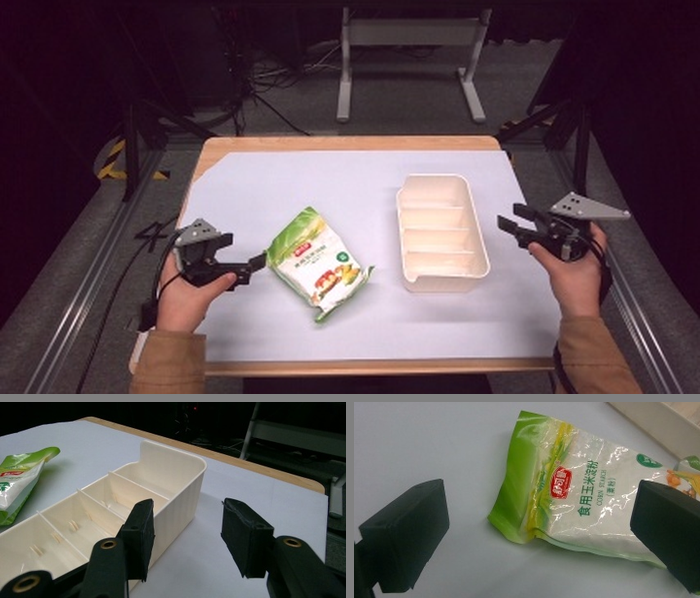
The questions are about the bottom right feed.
Pixel column 614, row 526 is at a depth of 0.180 meters.
The depth of pixel column 365, row 404 minus the depth of the pouch @ column 583, row 500 comes out to 0.057 meters.
The distance between the lens and pixel column 619, row 464 is 0.214 meters.
